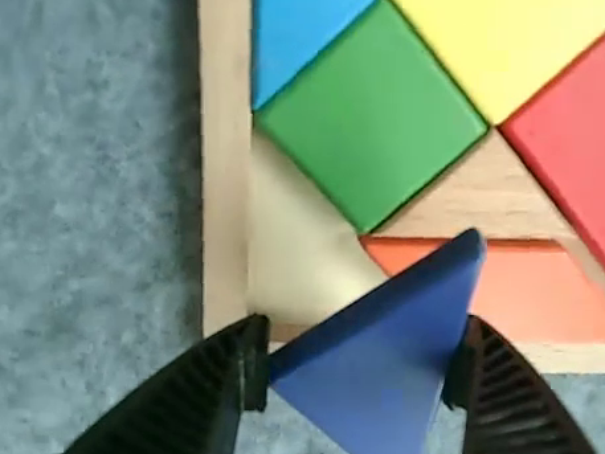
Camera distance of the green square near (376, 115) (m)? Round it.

0.12 m

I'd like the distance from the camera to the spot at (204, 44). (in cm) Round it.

12 cm

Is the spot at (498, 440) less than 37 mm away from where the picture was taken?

no

